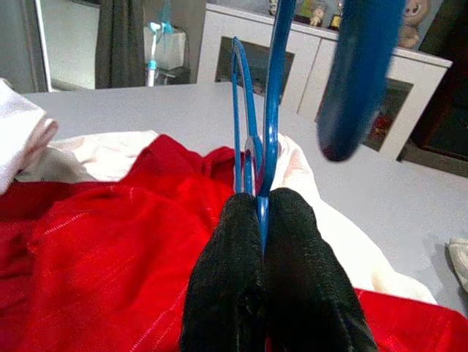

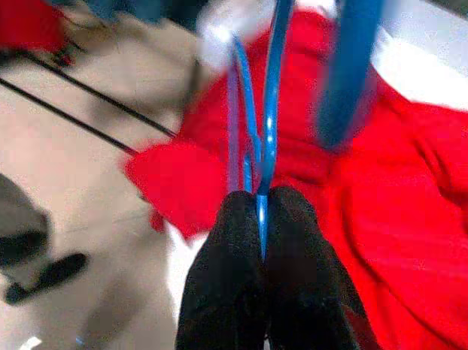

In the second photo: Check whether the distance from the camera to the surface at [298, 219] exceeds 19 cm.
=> No.
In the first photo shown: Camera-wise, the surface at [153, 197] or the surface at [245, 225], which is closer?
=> Going with the surface at [245, 225].
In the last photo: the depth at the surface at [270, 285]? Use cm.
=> The camera is 7 cm from the surface at [270, 285].
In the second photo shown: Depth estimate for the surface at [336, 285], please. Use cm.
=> 6 cm.
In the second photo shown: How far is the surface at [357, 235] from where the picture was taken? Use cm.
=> Approximately 16 cm.
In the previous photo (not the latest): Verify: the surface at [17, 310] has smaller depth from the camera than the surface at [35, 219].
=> Yes.
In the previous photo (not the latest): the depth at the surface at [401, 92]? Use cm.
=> I'd say 95 cm.
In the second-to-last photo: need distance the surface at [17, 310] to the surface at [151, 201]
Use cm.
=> Best guess: 11 cm.
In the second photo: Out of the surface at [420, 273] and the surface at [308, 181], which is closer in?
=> The surface at [420, 273], I think.
